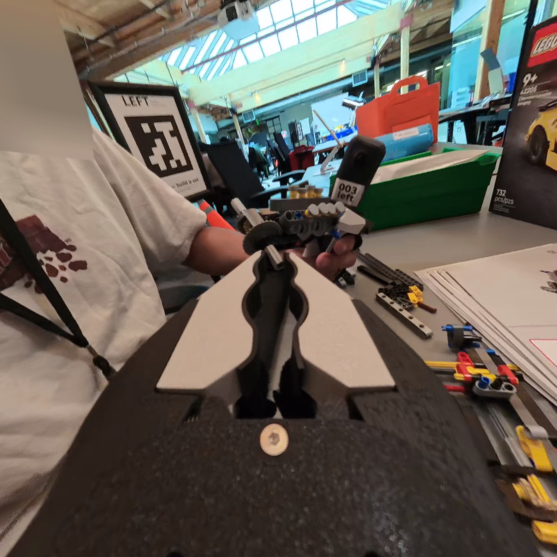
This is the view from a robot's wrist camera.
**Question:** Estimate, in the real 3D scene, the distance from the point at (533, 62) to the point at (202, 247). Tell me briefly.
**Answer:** Somewhere around 57.0 centimetres.

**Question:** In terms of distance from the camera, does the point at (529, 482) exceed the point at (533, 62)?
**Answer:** no

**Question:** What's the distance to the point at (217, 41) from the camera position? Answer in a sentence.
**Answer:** I'd estimate 490.6 centimetres.

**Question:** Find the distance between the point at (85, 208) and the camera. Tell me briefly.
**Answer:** 28.5 centimetres.

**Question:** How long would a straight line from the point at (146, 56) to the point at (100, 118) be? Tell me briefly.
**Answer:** Somewhere around 426.3 centimetres.

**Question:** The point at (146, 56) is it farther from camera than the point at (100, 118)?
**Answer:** yes

